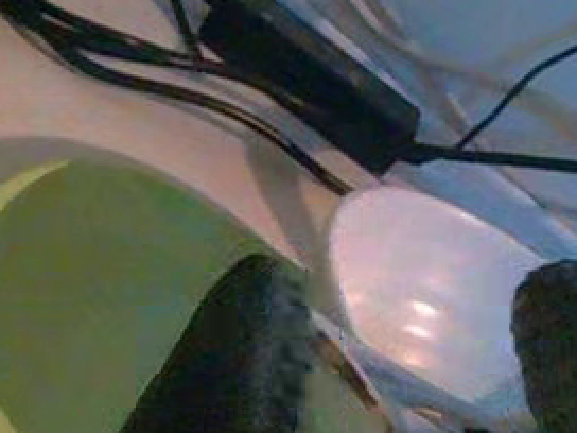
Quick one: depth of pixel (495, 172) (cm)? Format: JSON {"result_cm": 50}
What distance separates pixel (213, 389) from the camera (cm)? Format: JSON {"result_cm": 7}
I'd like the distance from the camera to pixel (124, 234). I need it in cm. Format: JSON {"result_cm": 26}
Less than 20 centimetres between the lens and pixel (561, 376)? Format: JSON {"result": true}
